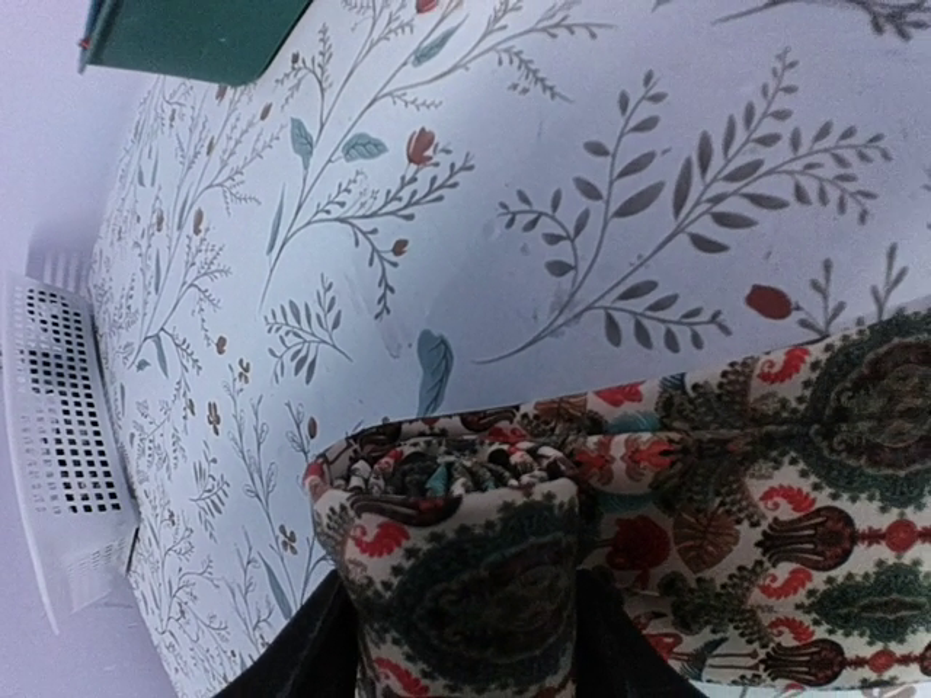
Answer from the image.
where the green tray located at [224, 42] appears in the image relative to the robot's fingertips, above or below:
above
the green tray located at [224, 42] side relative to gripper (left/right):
left
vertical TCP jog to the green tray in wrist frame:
5.1 inches up
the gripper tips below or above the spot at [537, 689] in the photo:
above
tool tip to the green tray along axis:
5.5 inches
